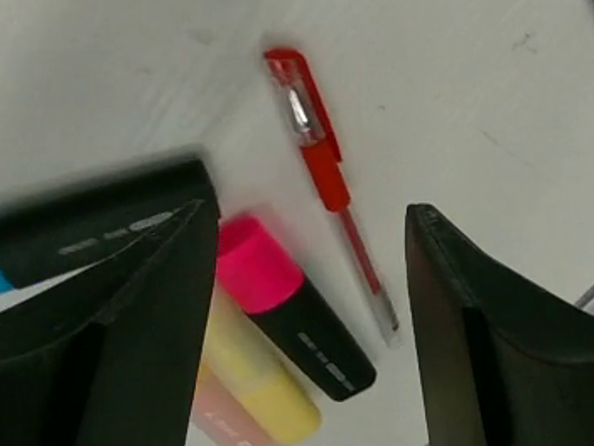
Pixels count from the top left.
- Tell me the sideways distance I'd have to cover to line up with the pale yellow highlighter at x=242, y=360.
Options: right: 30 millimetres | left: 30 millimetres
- left: 30 millimetres
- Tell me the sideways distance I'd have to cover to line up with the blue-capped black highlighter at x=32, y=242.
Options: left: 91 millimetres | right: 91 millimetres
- left: 91 millimetres
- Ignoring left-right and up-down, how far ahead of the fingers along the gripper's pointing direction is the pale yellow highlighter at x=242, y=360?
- 14 millimetres
